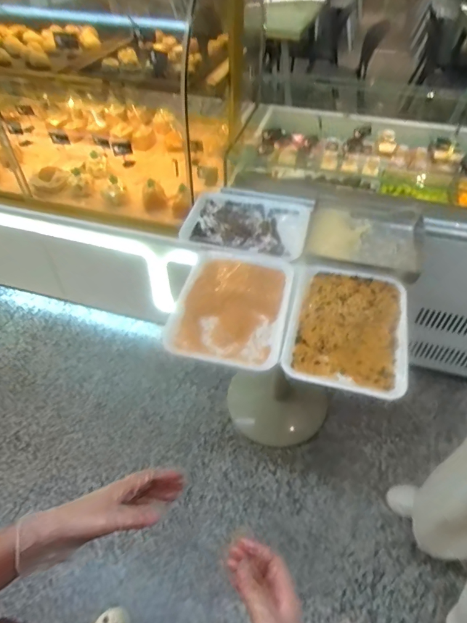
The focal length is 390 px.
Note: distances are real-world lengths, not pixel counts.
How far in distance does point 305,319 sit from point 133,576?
3.489 feet

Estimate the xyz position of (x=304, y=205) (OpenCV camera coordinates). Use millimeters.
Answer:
(250, -377, 1396)

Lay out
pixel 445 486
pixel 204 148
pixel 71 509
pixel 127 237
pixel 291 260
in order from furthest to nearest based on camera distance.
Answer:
pixel 204 148 > pixel 127 237 > pixel 291 260 > pixel 445 486 > pixel 71 509

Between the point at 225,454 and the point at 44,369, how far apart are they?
103.9 centimetres

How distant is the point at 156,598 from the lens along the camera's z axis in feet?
4.21

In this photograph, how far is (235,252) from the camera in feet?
4.02

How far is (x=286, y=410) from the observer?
5.712 ft

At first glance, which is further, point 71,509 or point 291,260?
point 291,260

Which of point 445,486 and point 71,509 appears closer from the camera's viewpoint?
point 71,509

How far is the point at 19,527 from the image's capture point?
432 millimetres

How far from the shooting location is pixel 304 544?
1.38 metres

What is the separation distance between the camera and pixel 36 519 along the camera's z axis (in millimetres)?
444

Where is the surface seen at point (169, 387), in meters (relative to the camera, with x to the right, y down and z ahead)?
(-0.293, 0.347, 1.807)

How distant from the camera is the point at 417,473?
4.956ft

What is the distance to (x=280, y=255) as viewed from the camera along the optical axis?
48.41 inches

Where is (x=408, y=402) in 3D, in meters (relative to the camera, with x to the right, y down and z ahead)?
(0.783, 0.408, 1.764)

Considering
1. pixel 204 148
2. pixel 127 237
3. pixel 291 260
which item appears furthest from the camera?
pixel 204 148

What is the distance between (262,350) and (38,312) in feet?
5.89

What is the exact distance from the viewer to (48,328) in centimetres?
218.8

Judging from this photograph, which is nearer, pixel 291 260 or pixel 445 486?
pixel 445 486

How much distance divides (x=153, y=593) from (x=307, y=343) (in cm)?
100.6

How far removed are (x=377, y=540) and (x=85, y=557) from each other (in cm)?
101.2

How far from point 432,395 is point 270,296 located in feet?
3.66
